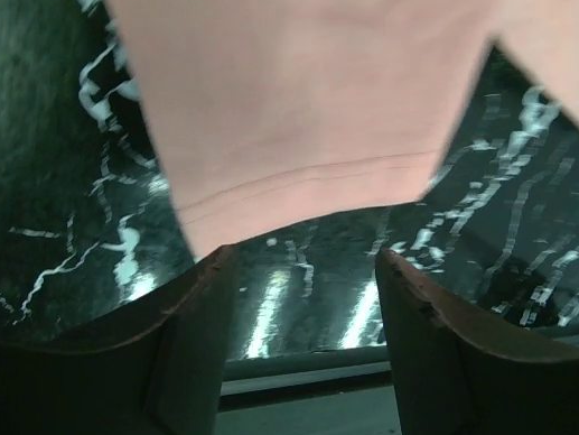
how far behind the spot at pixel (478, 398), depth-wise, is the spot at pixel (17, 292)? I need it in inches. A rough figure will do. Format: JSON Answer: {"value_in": 5}
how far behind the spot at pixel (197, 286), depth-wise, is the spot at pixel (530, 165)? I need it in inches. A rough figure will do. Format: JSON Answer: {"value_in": 6}
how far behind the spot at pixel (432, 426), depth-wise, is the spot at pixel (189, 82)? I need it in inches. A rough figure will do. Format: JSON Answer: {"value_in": 3}
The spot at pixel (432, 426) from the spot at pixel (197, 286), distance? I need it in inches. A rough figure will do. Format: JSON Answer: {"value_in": 2}
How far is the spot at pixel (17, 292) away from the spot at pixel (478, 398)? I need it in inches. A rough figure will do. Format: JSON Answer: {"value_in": 7}
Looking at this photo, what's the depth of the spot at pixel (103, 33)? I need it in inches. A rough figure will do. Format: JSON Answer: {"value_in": 5}
